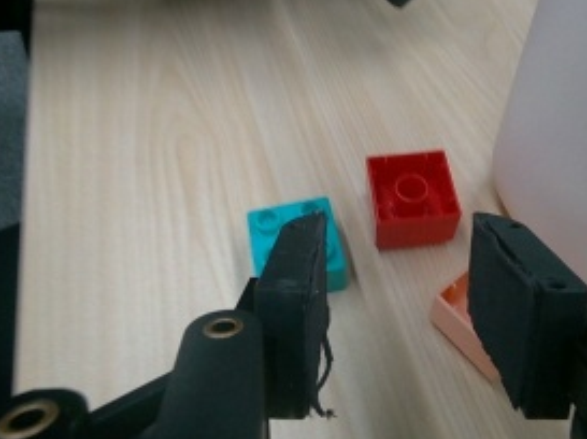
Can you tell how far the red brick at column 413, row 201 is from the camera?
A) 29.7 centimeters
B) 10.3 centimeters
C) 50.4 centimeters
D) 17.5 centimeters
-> D
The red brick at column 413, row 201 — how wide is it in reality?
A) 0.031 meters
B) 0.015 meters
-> A
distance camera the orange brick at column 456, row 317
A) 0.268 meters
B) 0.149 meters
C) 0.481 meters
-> B
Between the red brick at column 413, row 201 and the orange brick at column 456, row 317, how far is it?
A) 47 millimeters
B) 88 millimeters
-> A
